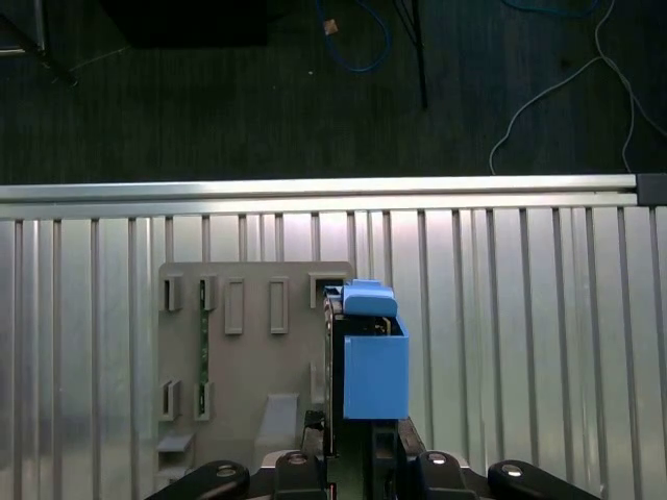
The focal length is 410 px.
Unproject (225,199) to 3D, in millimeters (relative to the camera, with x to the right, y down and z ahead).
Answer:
(-118, -61, 449)

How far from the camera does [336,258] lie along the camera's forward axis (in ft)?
1.487

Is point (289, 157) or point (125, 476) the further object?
point (289, 157)

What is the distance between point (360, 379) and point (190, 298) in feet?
1.143

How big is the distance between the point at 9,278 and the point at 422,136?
1.133 m

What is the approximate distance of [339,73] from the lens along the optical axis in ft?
4.214

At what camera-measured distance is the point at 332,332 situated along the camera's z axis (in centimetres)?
12.4

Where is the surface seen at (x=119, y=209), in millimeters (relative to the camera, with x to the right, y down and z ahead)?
(-230, -49, 438)

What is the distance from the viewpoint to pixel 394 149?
4.207 feet

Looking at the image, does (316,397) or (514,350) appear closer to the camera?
(316,397)

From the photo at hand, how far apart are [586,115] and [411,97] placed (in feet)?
1.923

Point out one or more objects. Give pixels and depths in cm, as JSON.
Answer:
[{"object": "disk", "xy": [369, 366], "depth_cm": 11.9}, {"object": "grey holder plate", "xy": [249, 353], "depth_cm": 43.3}]

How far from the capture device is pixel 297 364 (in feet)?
1.431

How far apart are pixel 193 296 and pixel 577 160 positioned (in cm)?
134.4

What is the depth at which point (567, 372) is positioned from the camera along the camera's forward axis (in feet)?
1.524

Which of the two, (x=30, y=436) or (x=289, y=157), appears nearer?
(x=30, y=436)

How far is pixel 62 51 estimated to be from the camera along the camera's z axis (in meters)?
1.235

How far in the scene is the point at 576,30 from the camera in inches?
53.01
